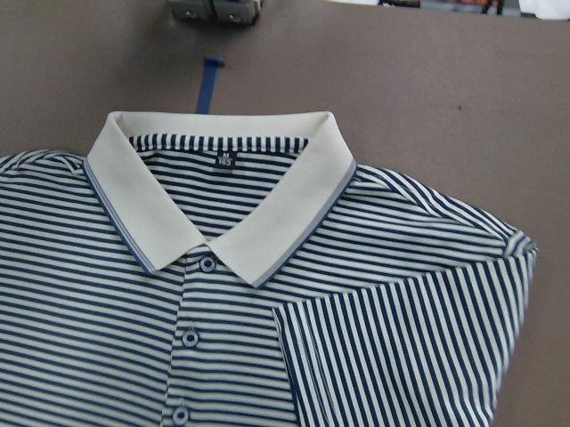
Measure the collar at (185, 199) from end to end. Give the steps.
Actual span: about 16.2 cm
Opposite edges: (100, 199), (335, 199)
Span in the image = 335 - 100 = 235 px
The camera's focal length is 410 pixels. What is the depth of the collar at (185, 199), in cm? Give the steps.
Distance from the camera = focal length * actual span / span in the image = 410 * 16.2 / 235 = 28.3 cm
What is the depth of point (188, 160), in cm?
29.2
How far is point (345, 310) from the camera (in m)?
0.27
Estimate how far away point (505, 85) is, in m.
0.30
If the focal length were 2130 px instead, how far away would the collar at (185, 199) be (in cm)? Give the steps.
Distance from the camera = focal length * actual span / span in the image = 2130 * 16.2 / 235 = 146.8 cm
